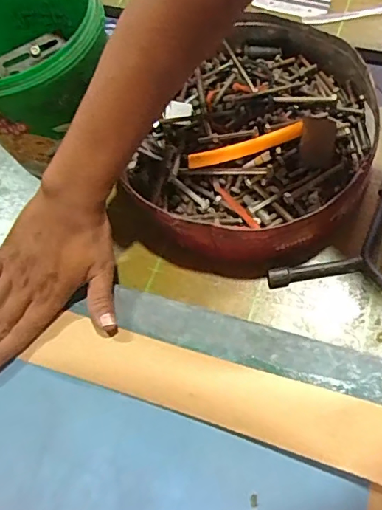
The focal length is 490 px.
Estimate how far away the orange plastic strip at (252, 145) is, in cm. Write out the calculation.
Edges: (187, 166), (303, 129)
Real size ~ 12.4 cm
Size in the image = sqrt((303 - 187)**2 + (166 - 129)**2) = 122 px
Depth = focal length * real size / size in the image = 490 * 12.4 / 122 = 49.8 cm
